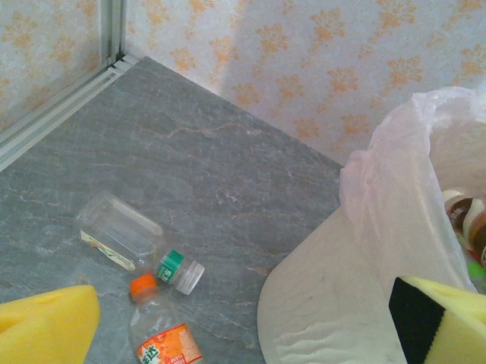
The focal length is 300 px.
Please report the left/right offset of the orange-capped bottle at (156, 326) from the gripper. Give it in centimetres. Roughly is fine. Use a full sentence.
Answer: The lateral move that lines the hand up with the orange-capped bottle at (156, 326) is 9 centimetres to the left.
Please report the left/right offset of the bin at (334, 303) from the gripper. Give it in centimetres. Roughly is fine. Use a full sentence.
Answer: The lateral move that lines the hand up with the bin at (334, 303) is 7 centimetres to the right.
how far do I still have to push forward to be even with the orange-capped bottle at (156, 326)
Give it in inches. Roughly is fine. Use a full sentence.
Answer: Only counting the approach direction, the orange-capped bottle at (156, 326) is forward of the fingertip plane by 6 inches.
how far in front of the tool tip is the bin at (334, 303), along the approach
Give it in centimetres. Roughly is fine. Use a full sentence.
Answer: The along-axis distance from the fingertips to the bin at (334, 303) works out to 11 centimetres.
